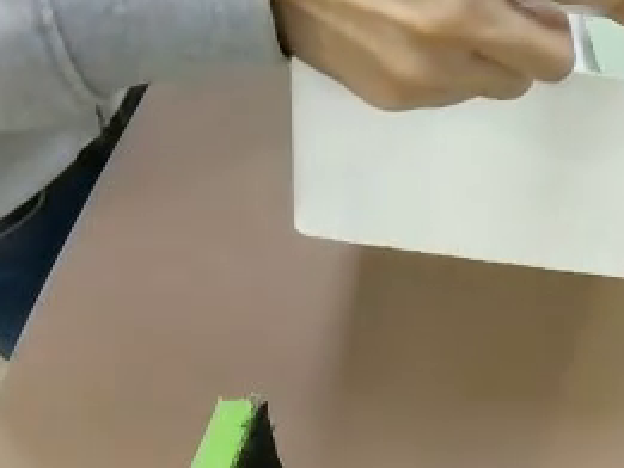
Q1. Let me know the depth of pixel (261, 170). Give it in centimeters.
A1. Around 65.5 centimeters.

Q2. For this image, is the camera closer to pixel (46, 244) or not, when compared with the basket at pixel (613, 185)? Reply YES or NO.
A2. NO.

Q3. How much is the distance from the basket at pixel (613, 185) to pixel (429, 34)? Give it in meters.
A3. Around 0.155 meters, point to point.

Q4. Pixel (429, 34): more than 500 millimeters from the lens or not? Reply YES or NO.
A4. NO.

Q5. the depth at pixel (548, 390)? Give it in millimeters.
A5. Roughly 509 millimeters.

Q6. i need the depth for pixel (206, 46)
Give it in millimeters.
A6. Roughly 276 millimeters.

